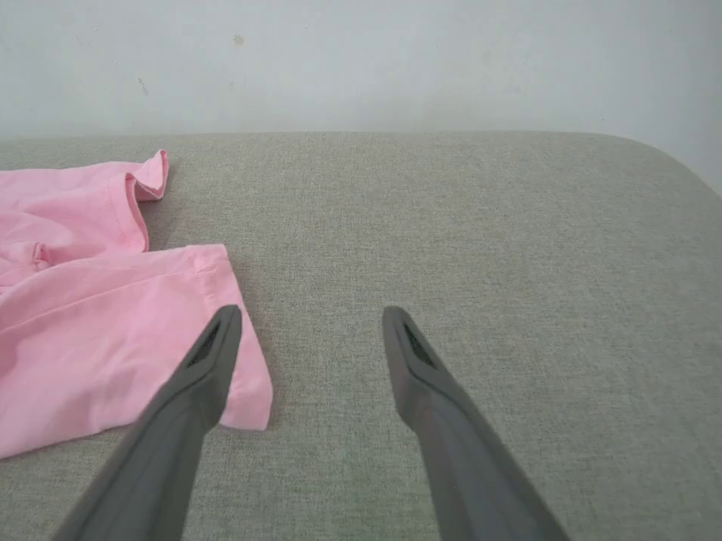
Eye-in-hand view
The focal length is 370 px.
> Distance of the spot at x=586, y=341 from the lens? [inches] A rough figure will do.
8
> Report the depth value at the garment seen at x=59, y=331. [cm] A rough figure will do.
15
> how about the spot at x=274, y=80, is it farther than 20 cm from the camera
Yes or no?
Yes
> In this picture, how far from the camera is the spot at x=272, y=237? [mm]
235
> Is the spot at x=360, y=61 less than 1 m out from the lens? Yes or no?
Yes
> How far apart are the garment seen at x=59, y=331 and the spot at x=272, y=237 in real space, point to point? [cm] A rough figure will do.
13
